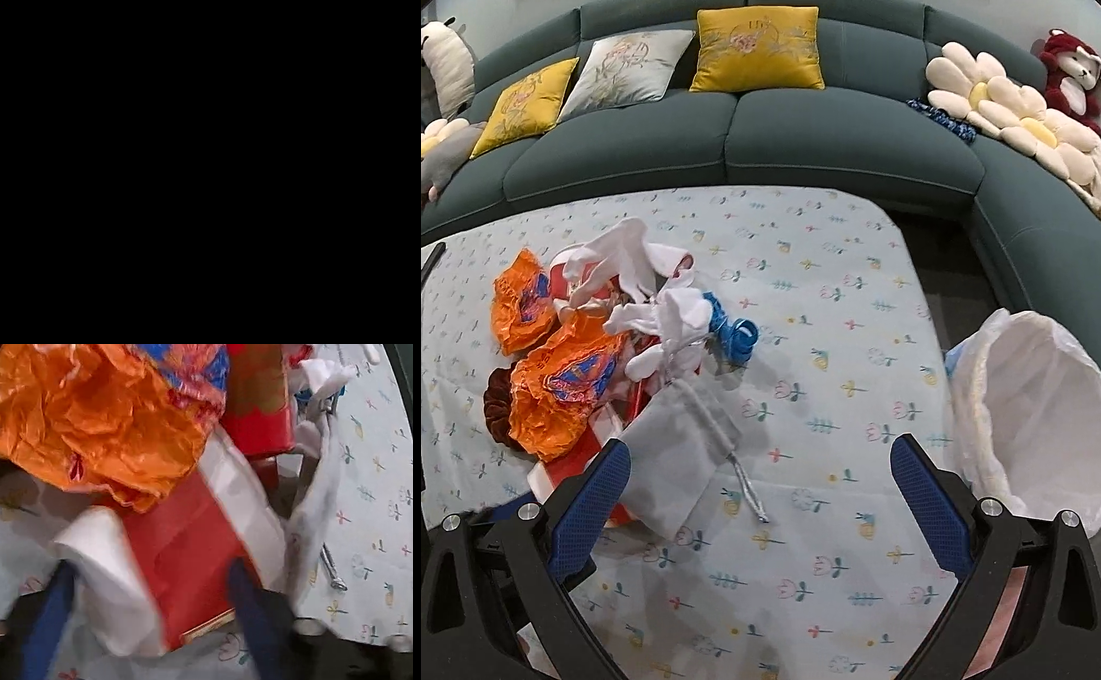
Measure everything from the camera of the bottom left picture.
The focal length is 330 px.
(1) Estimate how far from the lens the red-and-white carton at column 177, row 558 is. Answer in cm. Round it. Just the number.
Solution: 12
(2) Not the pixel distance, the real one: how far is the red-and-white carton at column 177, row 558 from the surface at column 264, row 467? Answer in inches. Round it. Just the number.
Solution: 3
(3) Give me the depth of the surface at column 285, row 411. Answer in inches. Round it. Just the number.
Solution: 6
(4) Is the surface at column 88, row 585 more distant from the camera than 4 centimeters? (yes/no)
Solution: yes
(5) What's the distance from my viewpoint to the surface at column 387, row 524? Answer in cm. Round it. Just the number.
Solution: 25
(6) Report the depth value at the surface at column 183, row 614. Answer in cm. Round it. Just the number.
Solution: 12
